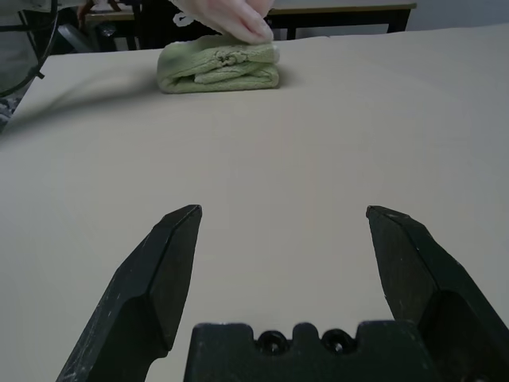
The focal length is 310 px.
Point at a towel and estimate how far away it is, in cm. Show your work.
Location: (211, 63)
Edges: (158, 66), (278, 61)
Apparent size = √((278 - 158)² + (66 - 61)²) = 120 px
Physical size ≈ 17.7 cm
Depth = focal length × physical size / apparent size = 310 × 17.7 / 120 = 45.7 cm
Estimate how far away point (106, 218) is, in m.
0.232
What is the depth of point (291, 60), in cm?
59.1
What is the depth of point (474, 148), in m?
0.343
